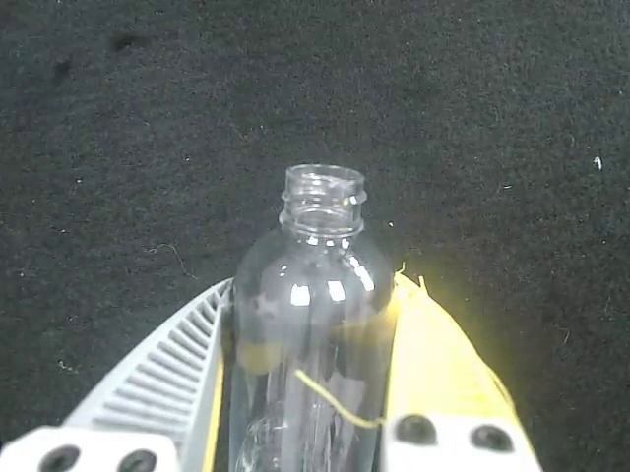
Q: What depth would a depth sensor at the camera report for the point at <132, 396>? Measure in centimeters.
A: About 8.6 cm
Q: Estimate depth: the point at <357, 61>. Measure in centimeters.
A: About 18.5 cm
Q: depth from camera for the point at <578, 65>
Measure in centimeters.
A: About 18.6 cm
Q: At what distance from the camera does the point at <99, 282> appear? Measure in centimeters.
A: About 17.6 cm
Q: How far from the camera would you say the point at <451, 138> is? Measure in centimeters.
A: About 18.3 cm
Q: Camera-to-point at <253, 143> range? Measure in centimeters.
A: About 18.1 cm
Q: What distance separates the point at <255, 206> from the camera? Measure in centimeters.
A: About 17.8 cm
Q: Tell me the distance between the point at <99, 282> and the point at <253, 143>. Measure in centimeters.
A: About 8.2 cm
